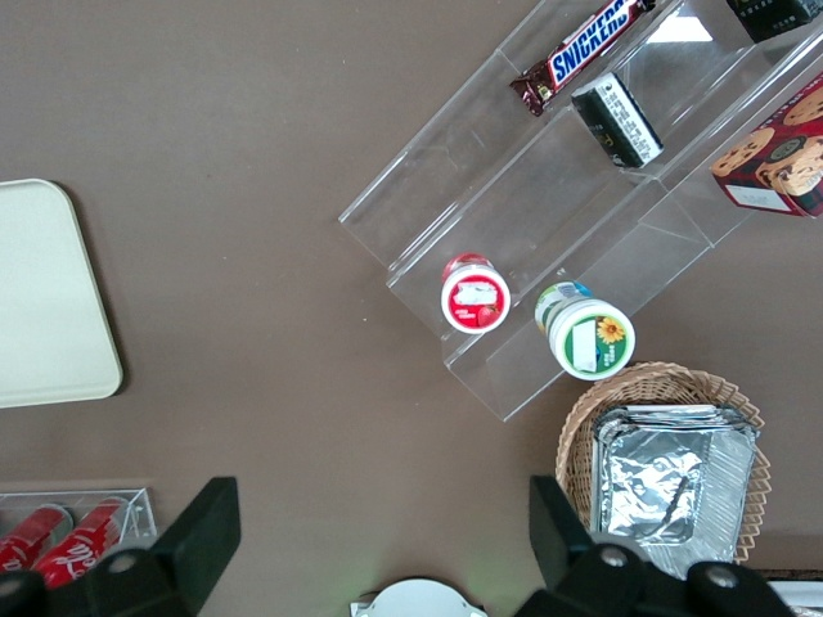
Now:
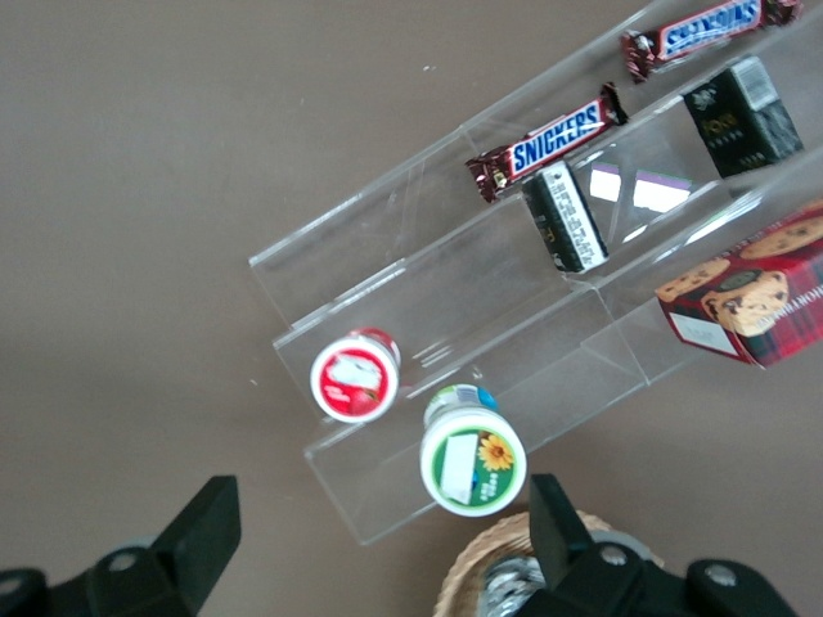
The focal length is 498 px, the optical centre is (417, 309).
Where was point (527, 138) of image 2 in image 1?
[563, 47]
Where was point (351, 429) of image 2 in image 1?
[478, 338]
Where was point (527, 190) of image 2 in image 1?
[579, 103]
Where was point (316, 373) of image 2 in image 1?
[445, 302]
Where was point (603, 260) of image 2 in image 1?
[659, 151]
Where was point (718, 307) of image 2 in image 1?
[771, 177]
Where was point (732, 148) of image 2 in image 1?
[763, 14]
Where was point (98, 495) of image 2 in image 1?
[266, 435]
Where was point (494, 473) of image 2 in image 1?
[611, 345]
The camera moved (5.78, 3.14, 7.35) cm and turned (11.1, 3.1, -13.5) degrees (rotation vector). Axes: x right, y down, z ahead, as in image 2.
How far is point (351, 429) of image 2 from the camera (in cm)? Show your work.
In image 1: (478, 338)
Lens distortion: small
With the camera's turn undone = (478, 338) rotated by (-11.1, -3.1, 13.5) degrees = (432, 447)
Shift in x = 432 − 351 = 81 px
Pixels from centre = 432 − 417 = 15 px
Depth = (focal length × move right − pixels from centre × move ahead) ÷ shift = (498 × 5.78 − 15 × 7.35) ÷ 81 = (2878.44 − 110.25) ÷ 81 = 2768.19 ÷ 81 = 34.2 cm
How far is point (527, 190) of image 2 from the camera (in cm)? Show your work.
In image 1: (579, 103)
Lens distortion: small
With the camera's turn undone = (579, 103) rotated by (-11.1, -3.1, 13.5) degrees = (572, 247)
Shift in y = 247 − 190 = 57 px
Pixels from centre = 247 − 309 = -62 px
Depth = (focal length × move down − pixels from centre × move ahead) ÷ shift = (498 × 3.14 − (-62) × 7.35) ÷ 57 = (1563.72 − (-455.7)) ÷ 57 = 2019.42 ÷ 57 = 35.4 cm
